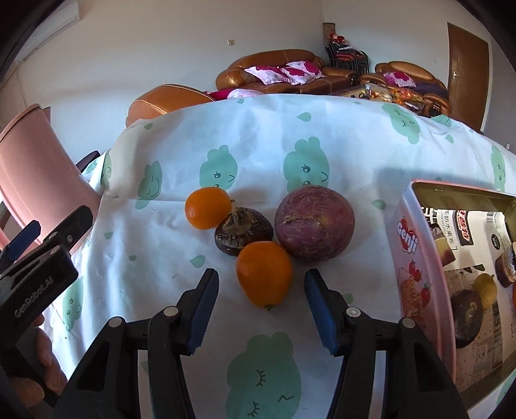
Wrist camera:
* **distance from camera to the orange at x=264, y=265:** 4.2 in
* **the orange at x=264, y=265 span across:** 1.2 in
